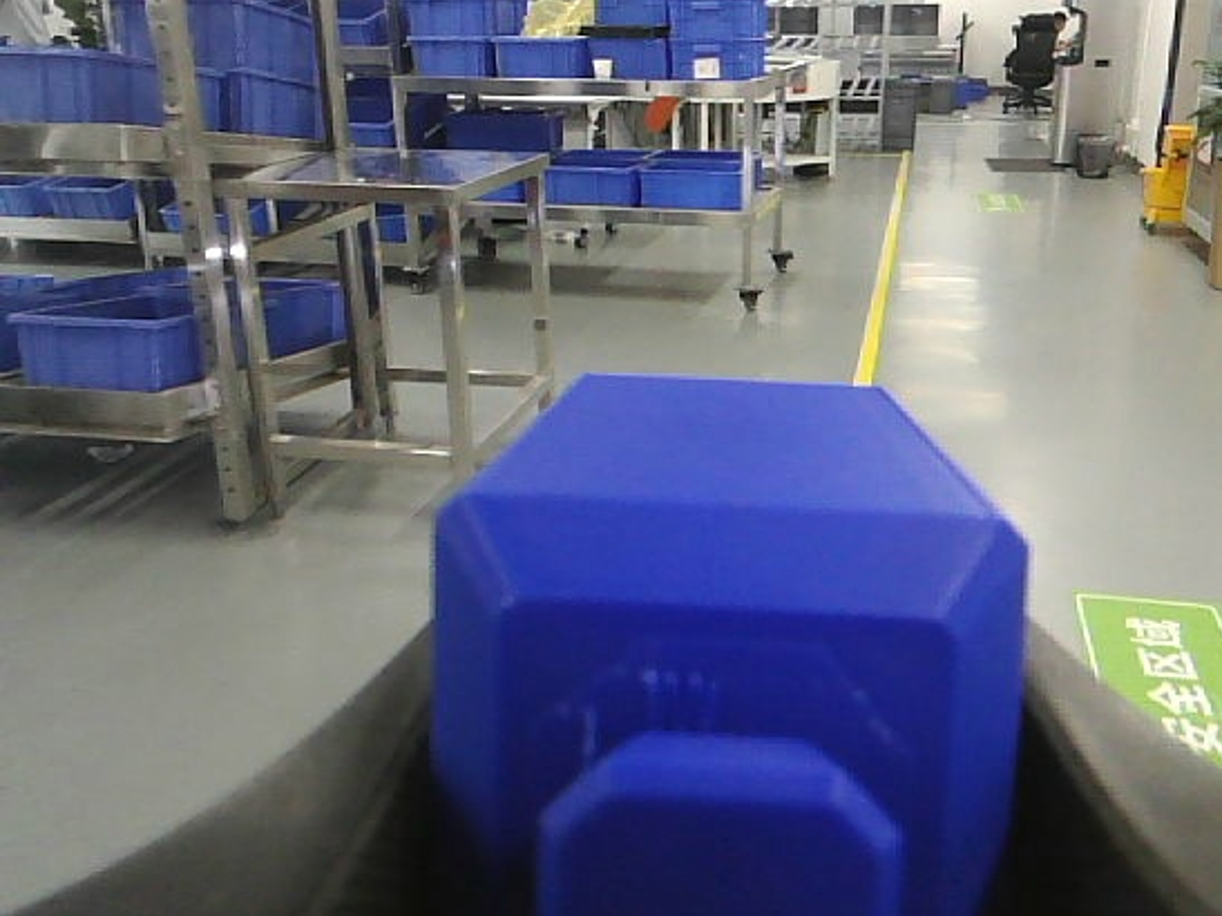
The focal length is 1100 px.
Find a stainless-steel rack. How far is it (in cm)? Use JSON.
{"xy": [197, 229], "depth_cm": 227.4}
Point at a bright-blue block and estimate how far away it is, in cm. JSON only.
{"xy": [729, 653], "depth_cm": 7.6}
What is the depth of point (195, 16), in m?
2.567
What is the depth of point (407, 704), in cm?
9.2
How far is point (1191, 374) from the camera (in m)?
3.612
